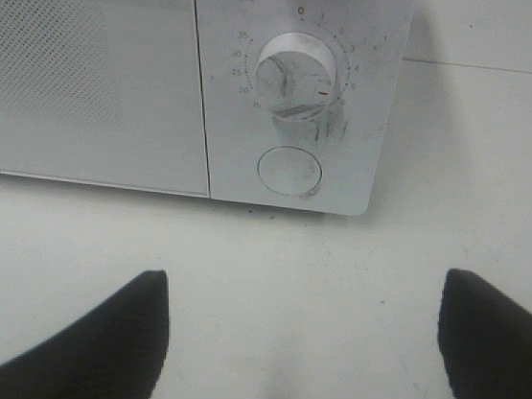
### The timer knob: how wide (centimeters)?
approx. 3.5 centimeters

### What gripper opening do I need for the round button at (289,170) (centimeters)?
approx. 3.6 centimeters

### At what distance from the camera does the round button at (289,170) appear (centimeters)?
approx. 26.6 centimeters

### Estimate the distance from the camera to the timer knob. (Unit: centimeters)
approx. 20.5 centimeters

